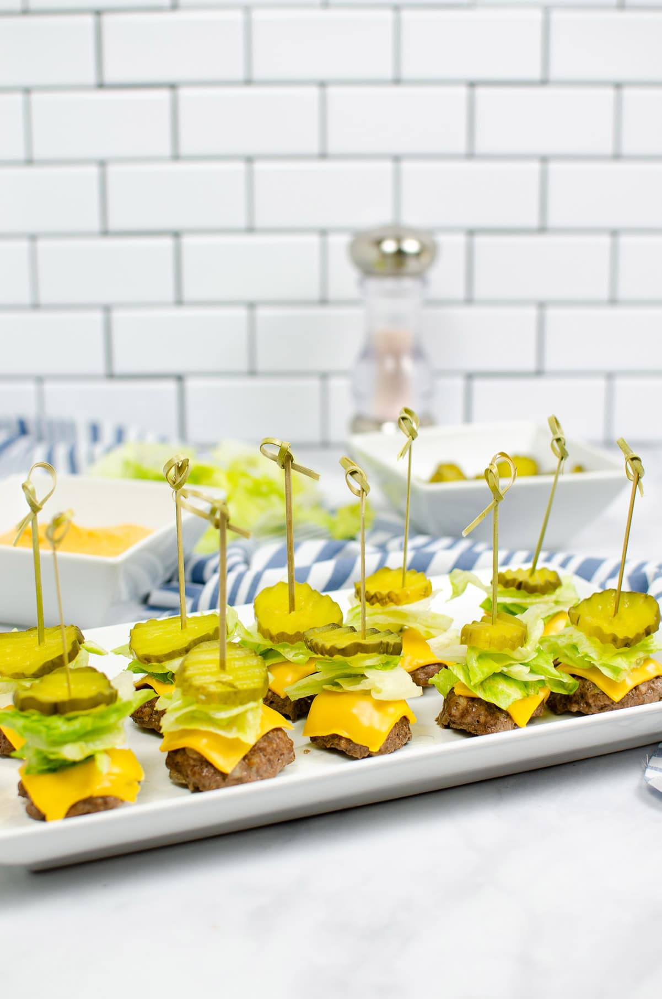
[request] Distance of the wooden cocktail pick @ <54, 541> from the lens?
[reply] 540 mm
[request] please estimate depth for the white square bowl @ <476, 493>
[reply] 826 mm
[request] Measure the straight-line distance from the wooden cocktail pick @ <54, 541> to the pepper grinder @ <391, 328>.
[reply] 524 mm
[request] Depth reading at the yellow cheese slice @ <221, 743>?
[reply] 557 mm
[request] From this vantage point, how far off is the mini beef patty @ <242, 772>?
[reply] 554 mm
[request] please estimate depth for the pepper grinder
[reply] 1029 mm
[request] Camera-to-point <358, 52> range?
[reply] 1066 mm
